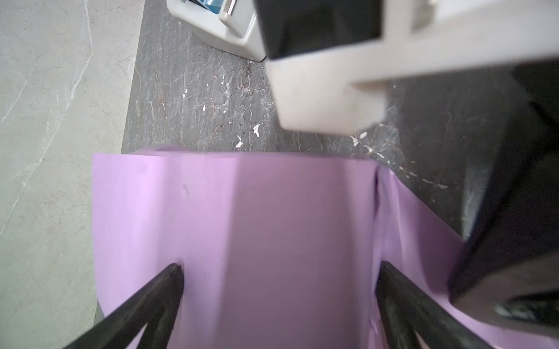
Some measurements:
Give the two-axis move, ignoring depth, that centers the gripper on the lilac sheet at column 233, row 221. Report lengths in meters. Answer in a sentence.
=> To aim the arm at the lilac sheet, jog it 0.019 m left and 0.028 m up.
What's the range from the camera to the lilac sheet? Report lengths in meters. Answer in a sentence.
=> The lilac sheet sits 0.086 m from the camera.
